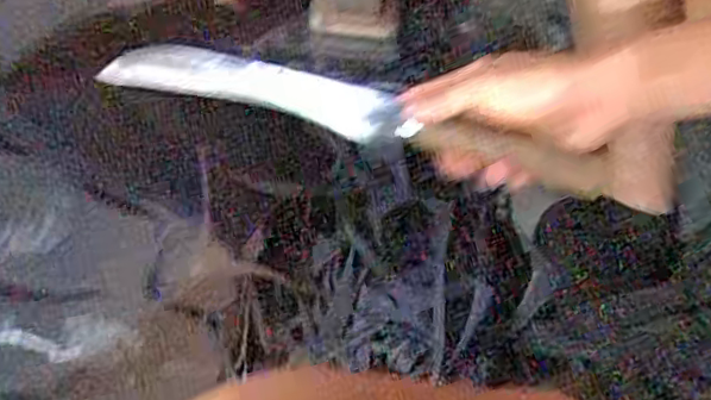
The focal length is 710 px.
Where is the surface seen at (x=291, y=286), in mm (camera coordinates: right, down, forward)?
(-54, 73, 601)

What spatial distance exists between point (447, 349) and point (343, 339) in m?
0.087

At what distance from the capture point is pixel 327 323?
59.7 centimetres

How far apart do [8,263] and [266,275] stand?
8.14 inches

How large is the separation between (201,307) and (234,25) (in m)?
0.334

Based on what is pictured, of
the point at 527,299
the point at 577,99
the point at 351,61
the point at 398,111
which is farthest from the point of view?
the point at 351,61

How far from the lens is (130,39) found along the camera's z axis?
2.485 feet

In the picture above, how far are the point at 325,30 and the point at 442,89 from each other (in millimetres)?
289

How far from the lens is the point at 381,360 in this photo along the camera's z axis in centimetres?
57.8

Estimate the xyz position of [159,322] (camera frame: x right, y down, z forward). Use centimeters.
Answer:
(-16.2, 10.1, 58.4)

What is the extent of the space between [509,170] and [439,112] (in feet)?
0.197

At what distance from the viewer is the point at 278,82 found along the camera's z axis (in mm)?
482

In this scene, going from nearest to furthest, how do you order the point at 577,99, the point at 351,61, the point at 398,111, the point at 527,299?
the point at 577,99 → the point at 398,111 → the point at 527,299 → the point at 351,61

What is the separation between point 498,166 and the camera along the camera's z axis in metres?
0.462

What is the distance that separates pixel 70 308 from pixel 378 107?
1.003 ft

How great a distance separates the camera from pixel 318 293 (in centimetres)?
60.3

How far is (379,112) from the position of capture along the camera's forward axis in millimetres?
482

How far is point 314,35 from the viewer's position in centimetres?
71.8

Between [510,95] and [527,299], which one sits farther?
[527,299]

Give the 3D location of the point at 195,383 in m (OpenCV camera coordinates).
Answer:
(-0.134, 0.153, 0.591)

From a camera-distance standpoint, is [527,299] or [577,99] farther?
[527,299]

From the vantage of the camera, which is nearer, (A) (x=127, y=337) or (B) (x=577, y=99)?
(B) (x=577, y=99)

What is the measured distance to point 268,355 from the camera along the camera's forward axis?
1.950ft
